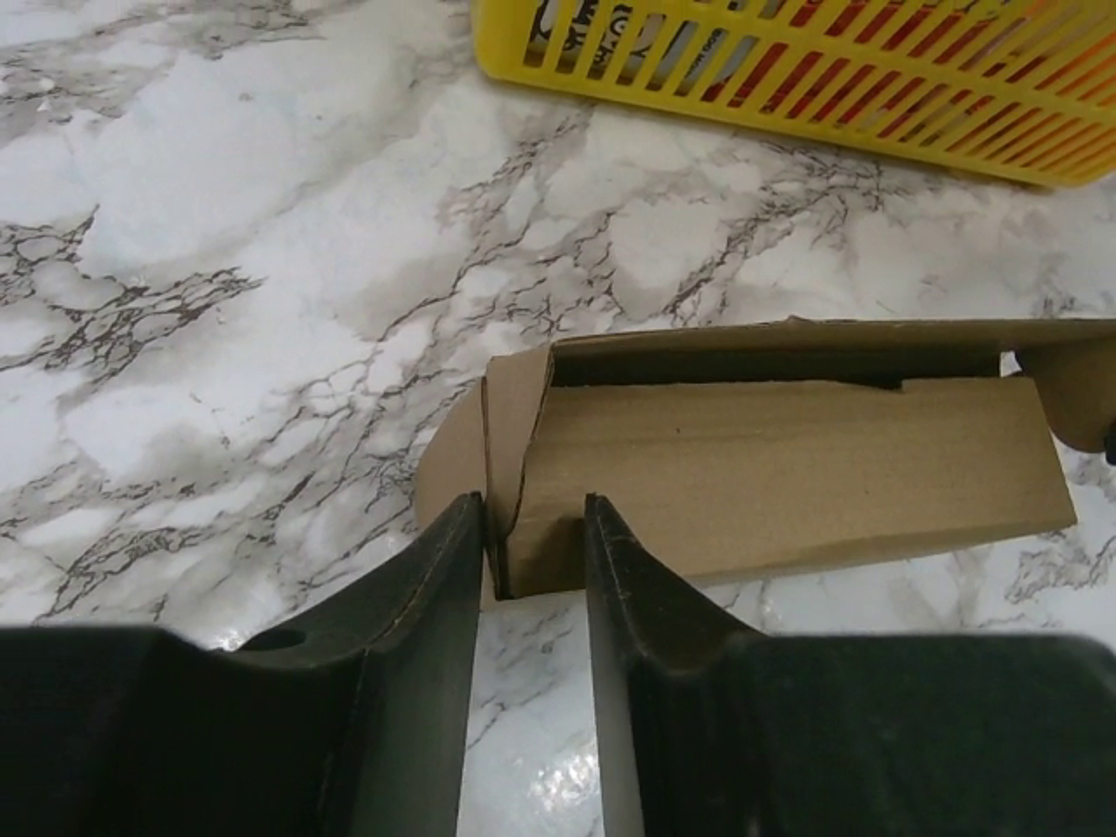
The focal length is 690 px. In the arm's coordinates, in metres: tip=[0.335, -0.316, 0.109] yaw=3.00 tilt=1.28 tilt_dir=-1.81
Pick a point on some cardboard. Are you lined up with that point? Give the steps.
Cardboard: pixel (796, 445)
Going straight down, the gripper lands at: (526, 519)
Offset right in the picture ~ 0.073 m
Offset up in the picture ~ 0.025 m
Picture right, in the arm's axes = (cos(yaw), sin(yaw)) = (cos(3.00), sin(3.00)) = (-0.990, 0.141)
Picture up, in the arm's axes = (-sin(yaw), cos(yaw)) = (-0.141, -0.990)
Move = offset right * picture right + offset up * picture up = 0.073 * (-0.990, 0.141) + 0.025 * (-0.141, -0.990) = (-0.076, -0.014) m
New position = tip + move = (0.335, -0.316) + (-0.076, -0.014) = (0.259, -0.330) m
Distance to move = sqrt((-0.076)**2 + (-0.014)**2) = 0.077 m
Lined up (within 0.02 m)? 0.077 >= 0.02, so no
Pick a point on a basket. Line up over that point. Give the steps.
Basket: pixel (998, 88)
Going straight down, the gripper lands at: (526, 519)
Offset right in the picture ~ 0.229 m
Offset up in the picture ~ 0.229 m
Picture right, in the arm's axes = (cos(yaw), sin(yaw)) = (cos(3.00), sin(3.00)) = (-0.990, 0.141)
Picture up, in the arm's axes = (-sin(yaw), cos(yaw)) = (-0.141, -0.990)
Move = offset right * picture right + offset up * picture up = 0.229 * (-0.990, 0.141) + 0.229 * (-0.141, -0.990) = (-0.259, -0.194) m
New position = tip + move = (0.335, -0.316) + (-0.259, -0.194) = (0.076, -0.510) m
Distance to move = sqrt((-0.259)**2 + (-0.194)**2) = 0.324 m
Lined up to begin with (within 0.02 m)? 0.324 >= 0.02, so no
